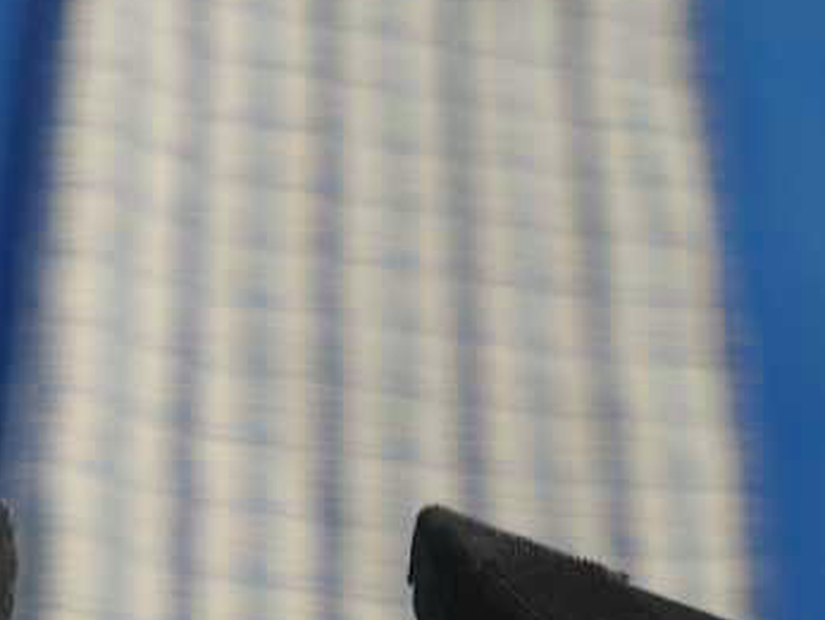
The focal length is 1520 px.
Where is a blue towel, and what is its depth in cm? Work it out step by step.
Location: (373, 404)
Endpoints: (13, 396), (740, 457)
Span in the image = sqrt((740 - 13)**2 + (457 - 396)**2) = 730 px
Physical span ~ 14.2 cm
Depth = focal length * physical span / span in the image = 1520 * 14.2 / 730 = 29.6 cm
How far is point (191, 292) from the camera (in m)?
0.280
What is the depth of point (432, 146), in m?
0.300
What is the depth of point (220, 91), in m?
0.292
